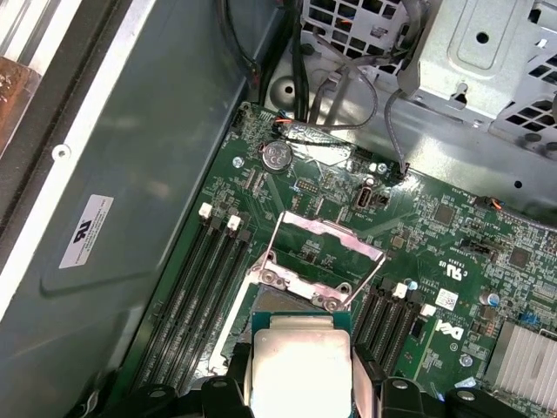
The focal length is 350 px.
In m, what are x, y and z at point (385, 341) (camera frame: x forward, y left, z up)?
(0.226, -0.071, -0.084)

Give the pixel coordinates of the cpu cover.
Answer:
(328,228)

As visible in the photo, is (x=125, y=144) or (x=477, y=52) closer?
(x=125, y=144)

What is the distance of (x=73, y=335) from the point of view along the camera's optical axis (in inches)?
6.22

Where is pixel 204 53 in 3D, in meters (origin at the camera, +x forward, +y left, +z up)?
(0.163, 0.035, 0.076)

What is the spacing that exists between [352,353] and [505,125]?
21.4cm

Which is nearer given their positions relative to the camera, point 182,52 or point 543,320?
point 182,52

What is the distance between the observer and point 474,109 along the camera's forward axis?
161 millimetres

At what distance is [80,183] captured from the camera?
115 mm

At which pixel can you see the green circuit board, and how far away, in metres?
[452,252], 0.235 metres

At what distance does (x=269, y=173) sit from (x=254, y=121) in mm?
39

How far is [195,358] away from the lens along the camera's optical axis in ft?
0.755

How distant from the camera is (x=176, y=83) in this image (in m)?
0.150

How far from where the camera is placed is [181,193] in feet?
0.711

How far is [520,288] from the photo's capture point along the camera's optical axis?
0.232 metres

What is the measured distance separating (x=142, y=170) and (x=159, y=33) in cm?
5.8

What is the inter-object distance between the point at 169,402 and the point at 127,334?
150 mm

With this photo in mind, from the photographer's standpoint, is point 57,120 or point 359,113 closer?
point 57,120

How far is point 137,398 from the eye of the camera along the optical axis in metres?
0.102
